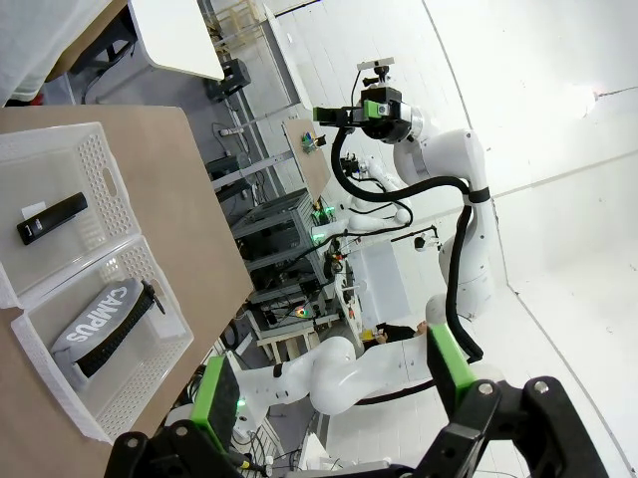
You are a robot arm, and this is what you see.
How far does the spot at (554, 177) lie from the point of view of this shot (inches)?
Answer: 142.4 in
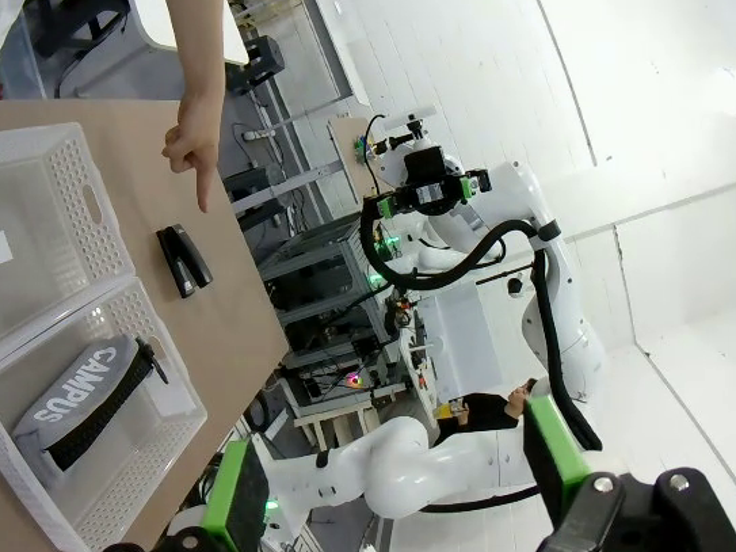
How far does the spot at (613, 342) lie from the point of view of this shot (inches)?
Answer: 165.2 in
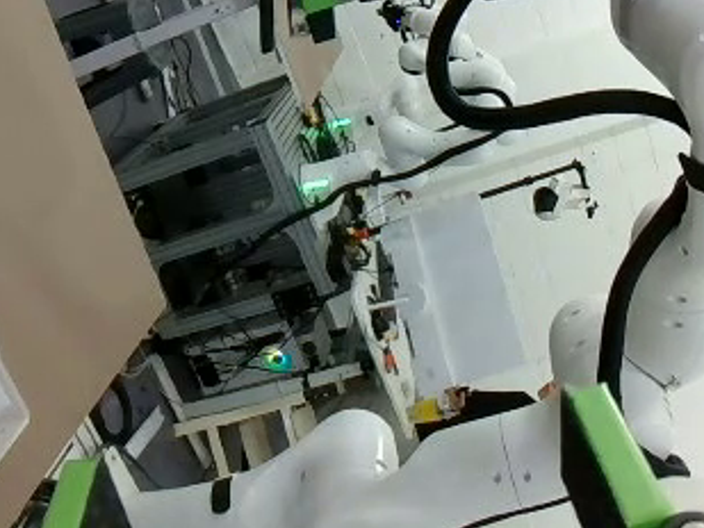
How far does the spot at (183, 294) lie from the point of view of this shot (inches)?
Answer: 111.3 in
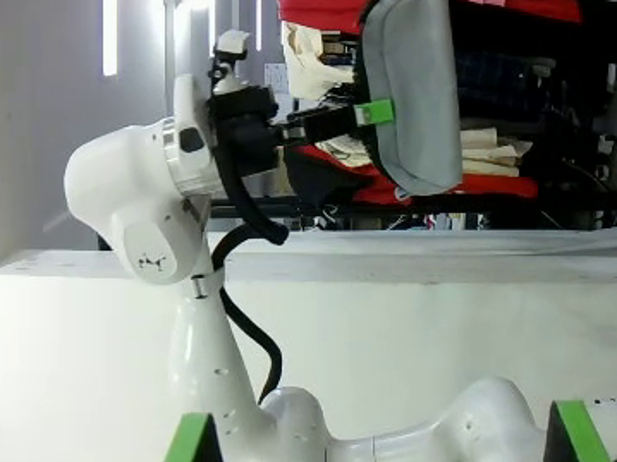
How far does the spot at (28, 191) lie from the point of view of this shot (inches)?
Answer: 91.6 in
